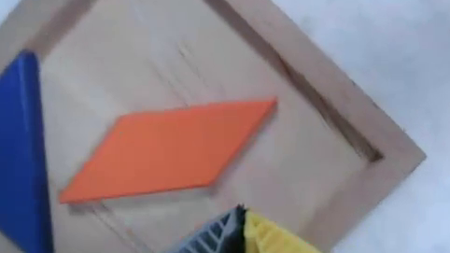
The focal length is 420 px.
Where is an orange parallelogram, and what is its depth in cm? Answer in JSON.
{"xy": [176, 148], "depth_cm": 13.7}
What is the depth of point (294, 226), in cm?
14.6
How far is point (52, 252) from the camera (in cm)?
14.7
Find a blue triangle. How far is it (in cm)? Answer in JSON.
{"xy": [8, 165], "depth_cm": 13.9}
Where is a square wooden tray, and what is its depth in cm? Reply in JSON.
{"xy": [143, 20], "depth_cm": 13.9}
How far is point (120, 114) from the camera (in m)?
0.14
